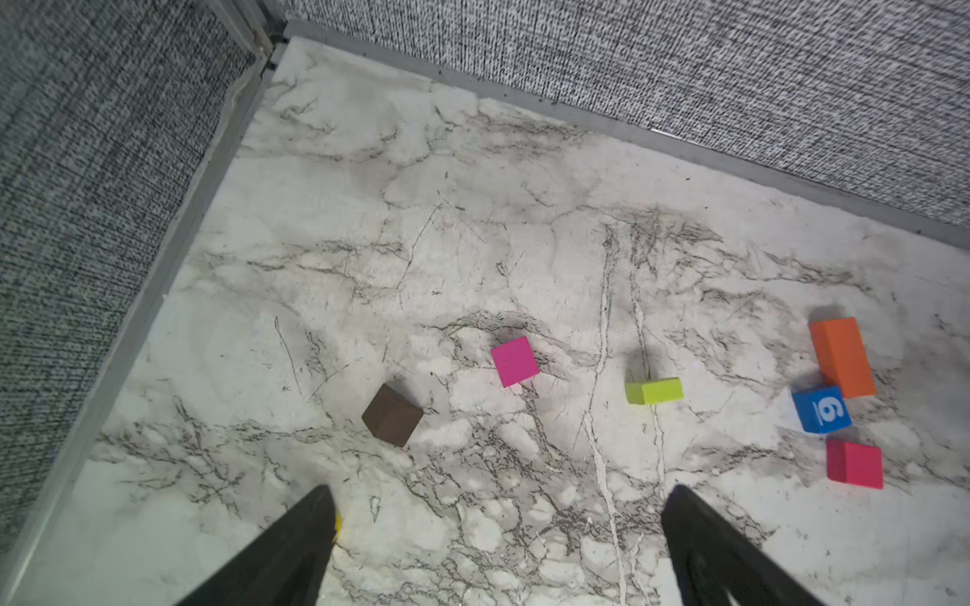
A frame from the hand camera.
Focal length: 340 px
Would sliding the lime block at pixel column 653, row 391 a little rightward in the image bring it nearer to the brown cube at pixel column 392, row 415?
no
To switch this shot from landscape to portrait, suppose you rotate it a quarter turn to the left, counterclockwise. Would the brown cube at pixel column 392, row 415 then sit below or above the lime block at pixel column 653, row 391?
below
